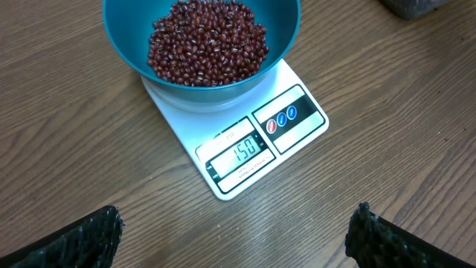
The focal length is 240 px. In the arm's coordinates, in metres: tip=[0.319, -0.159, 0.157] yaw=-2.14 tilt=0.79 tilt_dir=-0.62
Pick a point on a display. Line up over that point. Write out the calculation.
Display: pixel (242, 152)
Spot straight below the gripper: (229, 219)
Gap right in the image ≈ 0.012 m
Gap up in the image ≈ 0.067 m
Image right, in the arm's axes = (cos(yaw), sin(yaw)) = (cos(-2.14), sin(-2.14)) = (-0.539, -0.842)
Image up, in the arm's axes = (-sin(yaw), cos(yaw)) = (0.842, -0.539)
Move = gap right × image right + gap up × image up = 0.012 × (-0.539, -0.842) + 0.067 × (0.842, -0.539) = (0.050, -0.046) m
New position = tip + move = (0.319, -0.159) + (0.050, -0.046) = (0.369, -0.205) m
Distance to move = √(0.050² + (-0.046)²) = 0.068 m
Already lined up (within 0.02 m)? 0.068 ≥ 0.02, so no
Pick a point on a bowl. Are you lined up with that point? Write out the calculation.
Bowl: pixel (129, 16)
Spot straight below the gripper: (229, 219)
Gap right in the image ≈ -0.100 m
Gap up in the image ≈ 0.180 m
Image right, in the arm's axes = (cos(yaw), sin(yaw)) = (cos(-2.14), sin(-2.14)) = (-0.539, -0.842)
Image up, in the arm's axes = (-sin(yaw), cos(yaw)) = (0.842, -0.539)
Move = gap right × image right + gap up × image up = -0.100 × (-0.539, -0.842) + 0.180 × (0.842, -0.539) = (0.205, -0.013) m
New position = tip + move = (0.319, -0.159) + (0.205, -0.013) = (0.524, -0.172) m
Distance to move = √(0.205² + (-0.013)²) = 0.205 m
Lined up (within 0.02 m)? 0.205 ≥ 0.02, so no
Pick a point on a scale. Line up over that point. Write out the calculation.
Scale: pixel (240, 134)
Spot straight below the gripper: (229, 219)
Gap right in the image ≈ 0.009 m
Gap up in the image ≈ 0.086 m
Image right, in the arm's axes = (cos(yaw), sin(yaw)) = (cos(-2.14), sin(-2.14)) = (-0.539, -0.842)
Image up, in the arm's axes = (-sin(yaw), cos(yaw)) = (0.842, -0.539)
Move = gap right × image right + gap up × image up = 0.009 × (-0.539, -0.842) + 0.086 × (0.842, -0.539) = (0.068, -0.054) m
New position = tip + move = (0.319, -0.159) + (0.068, -0.054) = (0.387, -0.213) m
Distance to move = √(0.068² + (-0.054)²) = 0.087 m
Already lined up (within 0.02 m)? 0.087 ≥ 0.02, so no
